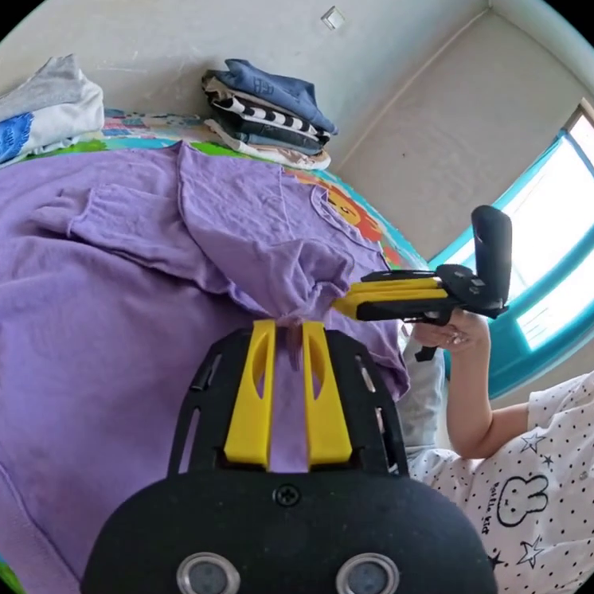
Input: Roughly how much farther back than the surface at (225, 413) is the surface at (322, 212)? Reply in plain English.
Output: The distance from the camera to the surface at (322, 212) exceeds that to the surface at (225, 413) by 508 mm.
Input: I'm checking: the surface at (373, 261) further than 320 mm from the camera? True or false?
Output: True
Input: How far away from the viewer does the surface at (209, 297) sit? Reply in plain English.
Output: The distance between the lens and the surface at (209, 297) is 232 mm.
